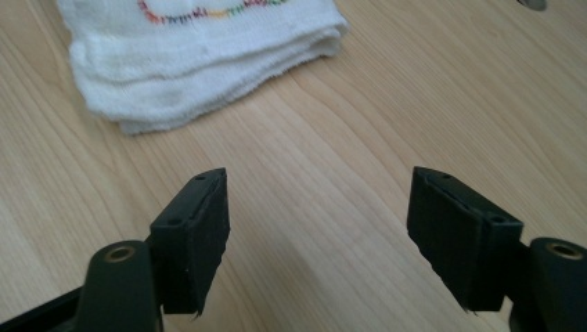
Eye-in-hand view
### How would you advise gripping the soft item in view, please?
Pinch it gently across its folded layers so that it stays folded as it is lifted.

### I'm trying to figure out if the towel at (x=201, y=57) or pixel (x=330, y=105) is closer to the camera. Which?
towel at (x=201, y=57)

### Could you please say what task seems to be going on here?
Possibly handling a folded towel

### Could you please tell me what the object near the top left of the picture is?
It is a folded white towel with colourful stitching on it.

